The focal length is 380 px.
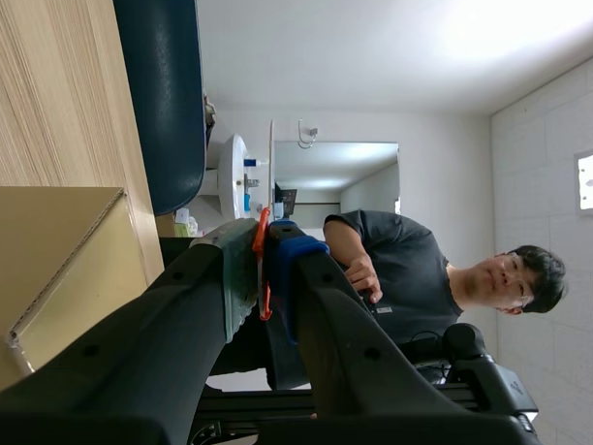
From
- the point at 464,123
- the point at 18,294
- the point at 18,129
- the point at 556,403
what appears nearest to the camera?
the point at 18,294

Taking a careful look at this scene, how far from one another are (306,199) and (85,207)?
3.303 m

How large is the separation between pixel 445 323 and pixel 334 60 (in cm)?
153.0

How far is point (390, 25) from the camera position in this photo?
67.55 inches

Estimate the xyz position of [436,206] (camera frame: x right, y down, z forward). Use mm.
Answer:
(1011, -112, 2727)

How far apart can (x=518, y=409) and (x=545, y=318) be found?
1763mm

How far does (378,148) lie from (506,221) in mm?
1016

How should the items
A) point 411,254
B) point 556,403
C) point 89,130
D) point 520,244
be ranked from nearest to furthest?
point 89,130 < point 411,254 < point 556,403 < point 520,244

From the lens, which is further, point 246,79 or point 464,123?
point 464,123

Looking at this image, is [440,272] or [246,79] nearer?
[440,272]

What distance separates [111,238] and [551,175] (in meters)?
2.514

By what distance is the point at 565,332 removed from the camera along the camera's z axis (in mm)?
2059

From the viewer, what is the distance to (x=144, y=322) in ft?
0.233

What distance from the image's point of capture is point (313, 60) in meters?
2.065

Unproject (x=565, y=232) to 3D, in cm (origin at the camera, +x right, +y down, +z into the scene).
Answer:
(148.1, 5.4, 204.9)

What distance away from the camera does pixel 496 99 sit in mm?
2436

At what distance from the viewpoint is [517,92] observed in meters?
2.321

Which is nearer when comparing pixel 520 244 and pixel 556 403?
pixel 556 403

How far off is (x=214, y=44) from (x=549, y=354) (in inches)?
100.55

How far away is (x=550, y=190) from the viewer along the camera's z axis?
2150 millimetres

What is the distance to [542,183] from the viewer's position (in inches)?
87.36

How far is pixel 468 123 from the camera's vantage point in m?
2.726

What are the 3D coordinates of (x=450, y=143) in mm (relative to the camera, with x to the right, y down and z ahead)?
(1113, -569, 2730)
